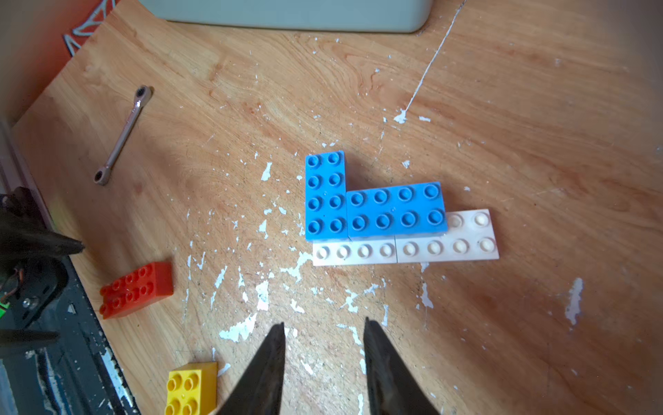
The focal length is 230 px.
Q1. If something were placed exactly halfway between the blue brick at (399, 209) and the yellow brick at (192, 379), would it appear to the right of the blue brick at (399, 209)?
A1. no

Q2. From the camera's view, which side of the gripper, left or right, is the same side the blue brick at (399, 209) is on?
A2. right

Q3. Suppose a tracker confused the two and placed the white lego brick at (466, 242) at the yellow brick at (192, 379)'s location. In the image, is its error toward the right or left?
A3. left

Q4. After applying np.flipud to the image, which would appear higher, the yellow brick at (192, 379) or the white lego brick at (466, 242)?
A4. the yellow brick

